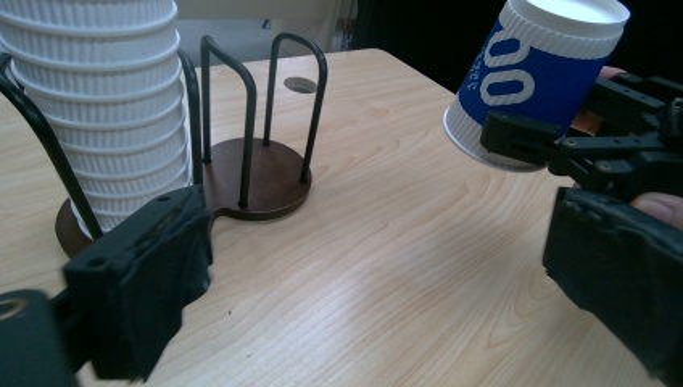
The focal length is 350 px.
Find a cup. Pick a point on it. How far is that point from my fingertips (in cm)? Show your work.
Where the fingertips would meet: pixel (371, 216), depth ≈ 11.4 cm
Cup: pixel (553, 37), depth ≈ 17.6 cm
Ahead = object depth - fingertip depth = 17.6 - 11.4 = 6.2 cm
Right of the fingertips ≈ 9.8 cm
Down from the fingertips ≈ -8.6 cm
Total distance = √(ahead² + right² + down²) = √(6.2² + 9.8² + (-8.6)²) = 14.4 cm
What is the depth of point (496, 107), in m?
0.207
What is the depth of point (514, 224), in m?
0.374
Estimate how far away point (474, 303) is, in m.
0.286
